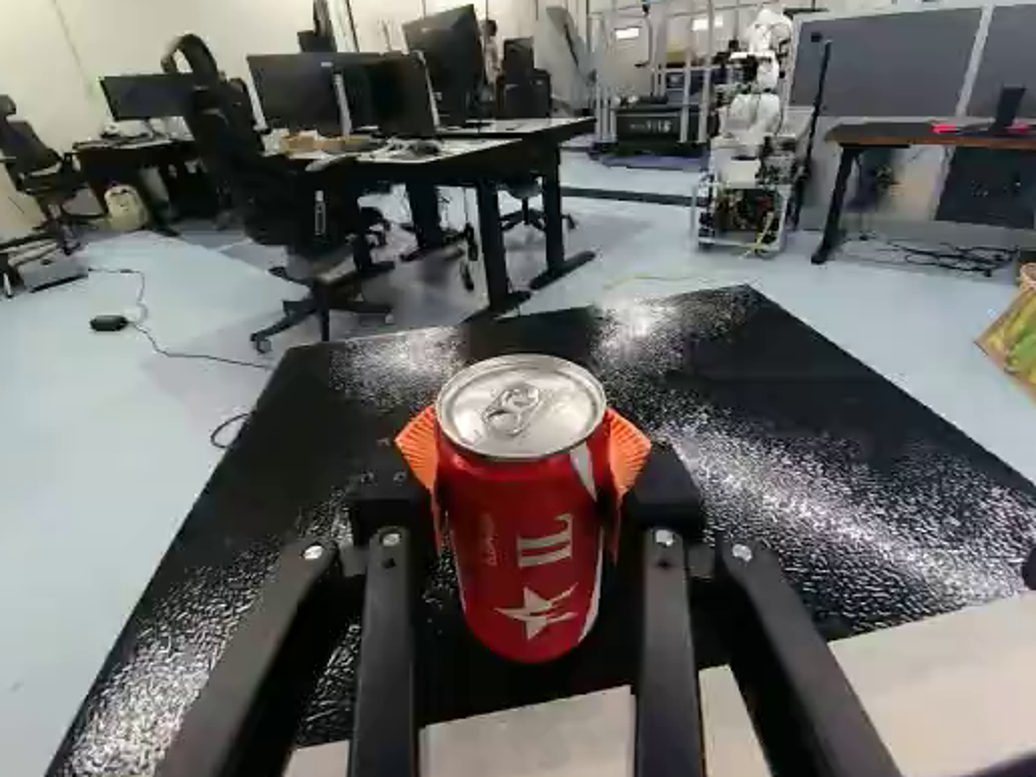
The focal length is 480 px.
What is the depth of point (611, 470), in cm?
15.8
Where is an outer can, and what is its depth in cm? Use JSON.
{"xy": [527, 476], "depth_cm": 14.0}
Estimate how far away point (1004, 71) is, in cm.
232.2
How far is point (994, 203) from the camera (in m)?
2.495
